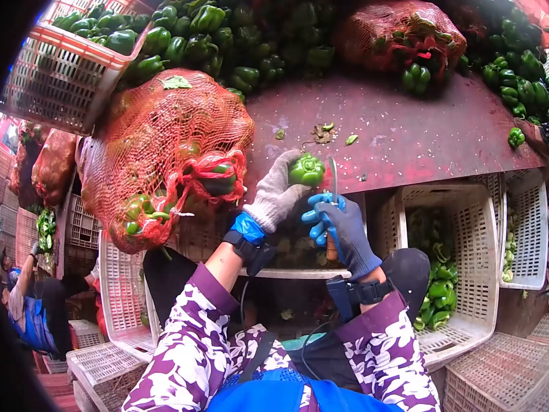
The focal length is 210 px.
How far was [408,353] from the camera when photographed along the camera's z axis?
0.678 feet

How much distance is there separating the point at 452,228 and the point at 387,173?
49.5cm

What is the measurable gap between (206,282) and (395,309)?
28.8 centimetres

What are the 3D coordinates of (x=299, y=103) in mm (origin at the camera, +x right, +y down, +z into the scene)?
(60, -275, 516)

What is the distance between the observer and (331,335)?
0.333 meters

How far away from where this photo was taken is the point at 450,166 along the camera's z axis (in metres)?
0.374

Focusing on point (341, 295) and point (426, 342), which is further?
point (426, 342)

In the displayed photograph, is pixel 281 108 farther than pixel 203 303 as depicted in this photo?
Yes

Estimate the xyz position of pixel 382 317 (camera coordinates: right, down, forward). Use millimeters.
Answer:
(150, 165, 246)

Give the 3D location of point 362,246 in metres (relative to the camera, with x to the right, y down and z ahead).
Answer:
(0.124, 0.059, 0.280)

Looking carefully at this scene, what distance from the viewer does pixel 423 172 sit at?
1.279 feet

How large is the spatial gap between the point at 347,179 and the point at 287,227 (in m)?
0.282

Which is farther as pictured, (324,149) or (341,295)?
(324,149)

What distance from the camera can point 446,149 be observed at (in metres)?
0.388

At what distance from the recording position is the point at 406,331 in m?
0.225

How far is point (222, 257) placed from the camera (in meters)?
0.339

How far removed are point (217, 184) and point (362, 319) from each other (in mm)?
348

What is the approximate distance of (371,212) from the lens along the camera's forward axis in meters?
0.706

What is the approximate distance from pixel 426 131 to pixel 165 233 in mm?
630

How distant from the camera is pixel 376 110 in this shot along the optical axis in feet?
1.511

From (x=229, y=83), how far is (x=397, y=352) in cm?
71.3
